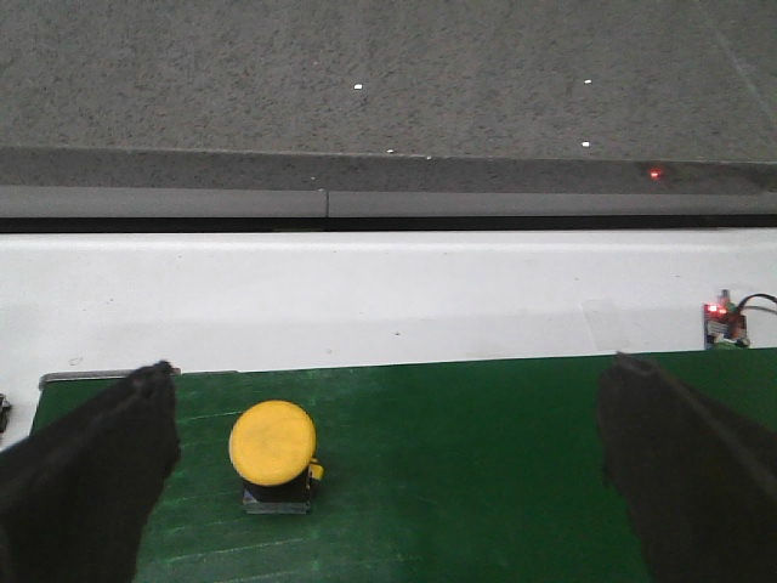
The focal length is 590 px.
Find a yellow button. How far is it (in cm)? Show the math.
Position in the image: (273, 436)
Edges: (230, 443), (315, 443)
Size in the image = 315 − 230 = 85 px
Actual size ≈ 3.6 cm
Distance from the camera = focal length × actual size / size in the image = 590 × 3.6 / 85 = 25.0 cm
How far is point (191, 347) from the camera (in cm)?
43.9
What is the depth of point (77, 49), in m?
0.49
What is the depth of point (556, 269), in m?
0.52
